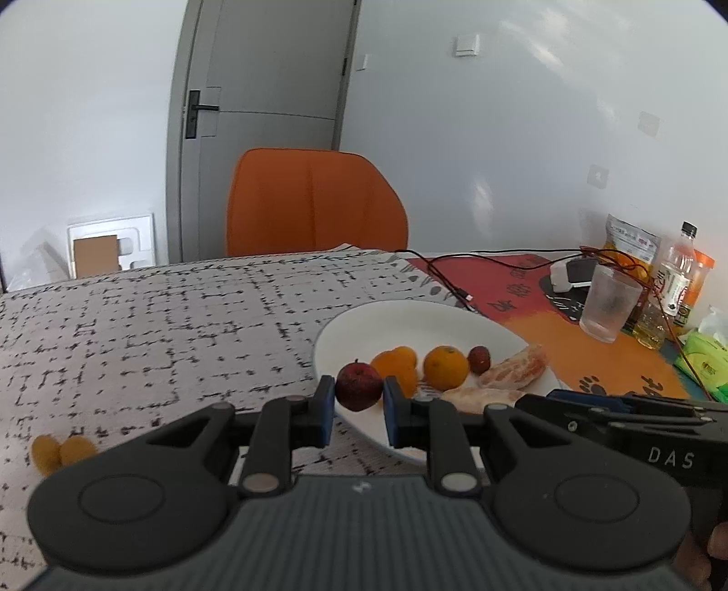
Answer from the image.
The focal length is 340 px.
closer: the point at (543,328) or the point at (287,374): the point at (287,374)
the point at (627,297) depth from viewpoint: 15 inches
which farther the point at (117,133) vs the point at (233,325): the point at (117,133)
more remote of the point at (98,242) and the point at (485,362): the point at (98,242)
